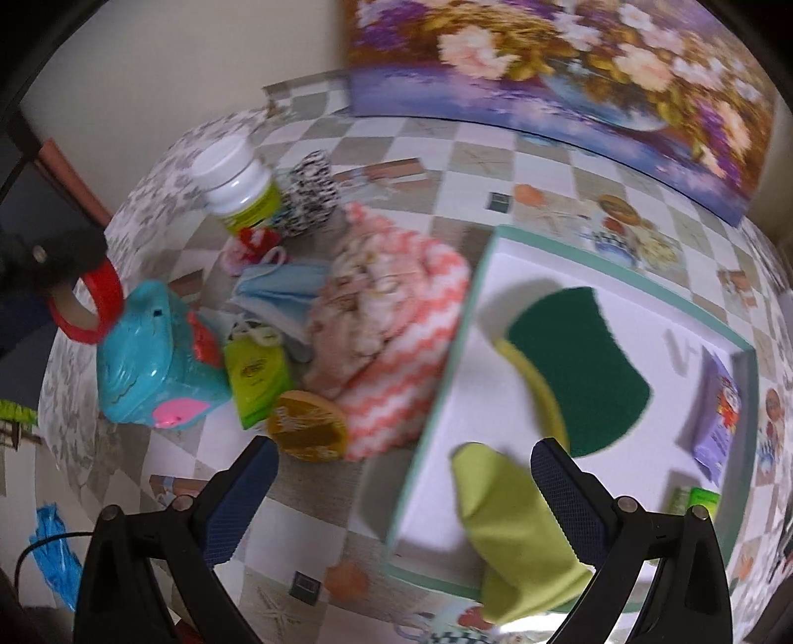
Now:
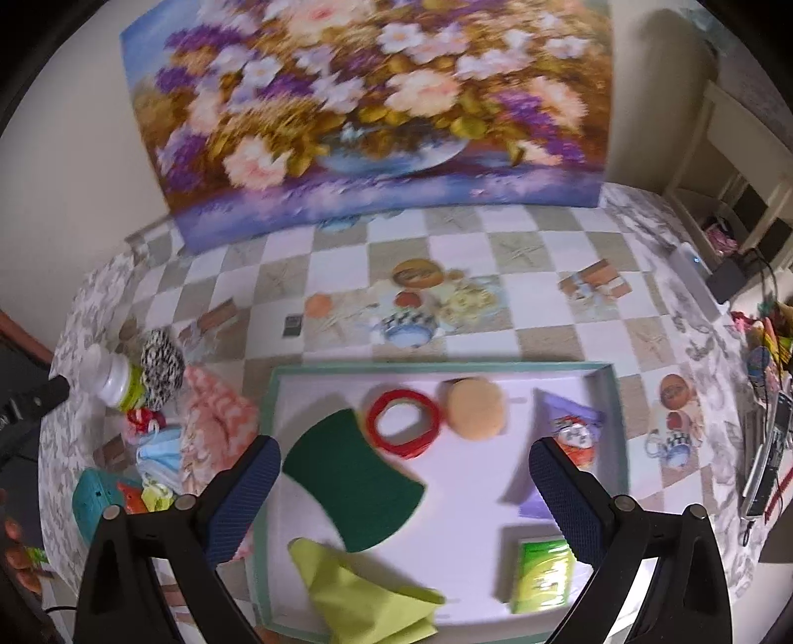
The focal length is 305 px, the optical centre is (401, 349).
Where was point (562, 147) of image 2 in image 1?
[728, 165]
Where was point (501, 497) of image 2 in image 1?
[676, 438]
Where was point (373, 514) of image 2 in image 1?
[602, 414]
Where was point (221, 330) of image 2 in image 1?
[400, 182]
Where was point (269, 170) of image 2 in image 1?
[487, 63]
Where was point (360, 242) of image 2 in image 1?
[564, 162]
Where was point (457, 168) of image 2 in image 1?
[652, 141]
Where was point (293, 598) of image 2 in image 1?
[427, 530]
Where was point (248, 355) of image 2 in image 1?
[438, 213]
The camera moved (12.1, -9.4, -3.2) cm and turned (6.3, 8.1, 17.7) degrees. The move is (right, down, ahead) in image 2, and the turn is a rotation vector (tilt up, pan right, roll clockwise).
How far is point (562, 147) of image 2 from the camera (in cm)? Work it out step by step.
In image 1: (728, 165)
Lens distortion: too large to triangulate
Depth by eye ~ 27.1 cm
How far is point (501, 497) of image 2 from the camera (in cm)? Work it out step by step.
In image 1: (676, 438)
Lens distortion: too large to triangulate
Depth by eye ~ 21.0 cm
